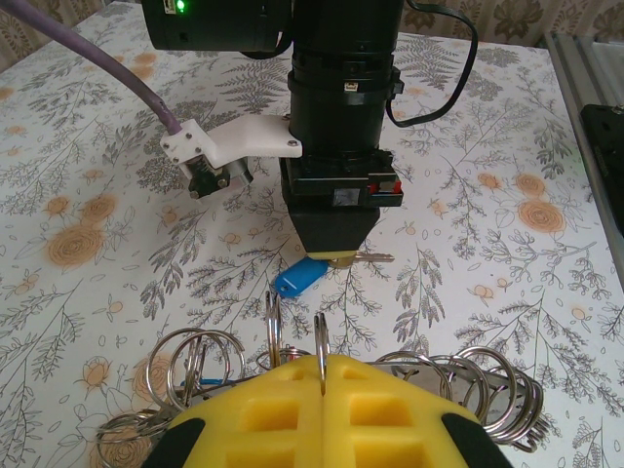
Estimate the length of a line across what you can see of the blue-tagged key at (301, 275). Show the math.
Actual size ≈ 1.9 cm
Opposite edges: (293, 265), (309, 285)
Size in the image = √((309 - 293)² + (285 - 265)²) = 26 px
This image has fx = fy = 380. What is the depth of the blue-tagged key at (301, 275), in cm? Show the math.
Depth = focal length · actual size / size in the image = 380 · 1.9 / 26 = 27.8 cm
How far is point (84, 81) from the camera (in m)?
0.478
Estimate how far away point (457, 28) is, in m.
0.599
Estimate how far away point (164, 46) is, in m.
0.174
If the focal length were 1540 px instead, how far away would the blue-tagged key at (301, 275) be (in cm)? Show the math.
Depth = focal length · actual size / size in the image = 1540 · 1.9 / 26 = 112.5 cm
